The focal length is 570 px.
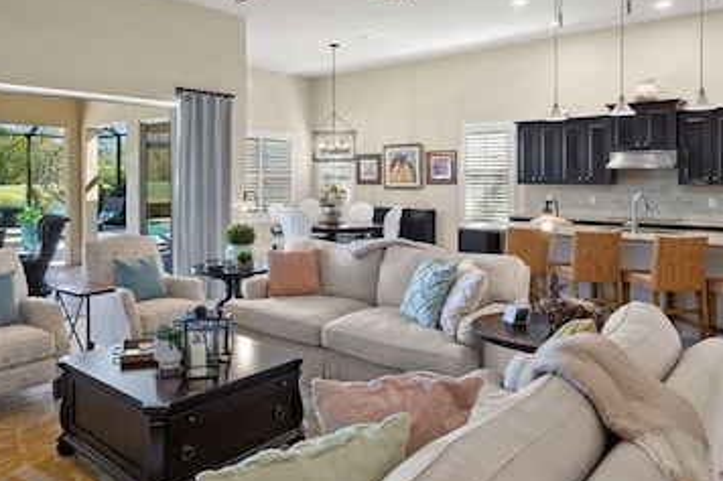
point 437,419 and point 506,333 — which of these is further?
point 506,333

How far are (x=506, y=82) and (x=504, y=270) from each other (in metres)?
5.20

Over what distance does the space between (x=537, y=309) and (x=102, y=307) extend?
121 inches

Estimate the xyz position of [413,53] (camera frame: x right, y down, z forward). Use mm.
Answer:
(764, -2894, 8688)

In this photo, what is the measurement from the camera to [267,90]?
962cm

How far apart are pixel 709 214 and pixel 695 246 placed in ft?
8.21

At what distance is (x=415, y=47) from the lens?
8.28 m

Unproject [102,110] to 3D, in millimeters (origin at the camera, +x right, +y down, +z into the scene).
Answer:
(-4264, -2141, 8823)

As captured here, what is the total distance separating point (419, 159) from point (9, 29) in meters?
6.27

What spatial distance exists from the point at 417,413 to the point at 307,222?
20.8ft

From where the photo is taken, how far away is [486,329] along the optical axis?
326 centimetres

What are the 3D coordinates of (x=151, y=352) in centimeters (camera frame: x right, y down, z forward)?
(-114, 59, 302)

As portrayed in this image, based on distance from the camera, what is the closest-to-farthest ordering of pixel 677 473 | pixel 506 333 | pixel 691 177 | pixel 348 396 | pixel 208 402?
1. pixel 677 473
2. pixel 348 396
3. pixel 208 402
4. pixel 506 333
5. pixel 691 177

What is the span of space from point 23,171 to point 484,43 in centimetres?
781

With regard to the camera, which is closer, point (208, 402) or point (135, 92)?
point (208, 402)

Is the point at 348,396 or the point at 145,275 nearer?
the point at 348,396

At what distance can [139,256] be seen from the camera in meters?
4.52

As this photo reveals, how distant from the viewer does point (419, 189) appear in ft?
31.0

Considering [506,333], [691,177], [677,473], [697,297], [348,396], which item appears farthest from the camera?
[691,177]

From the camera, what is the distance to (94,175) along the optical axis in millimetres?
9424

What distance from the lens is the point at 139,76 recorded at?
5.54 meters

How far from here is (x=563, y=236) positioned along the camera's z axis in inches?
242

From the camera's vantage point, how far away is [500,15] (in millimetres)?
6727
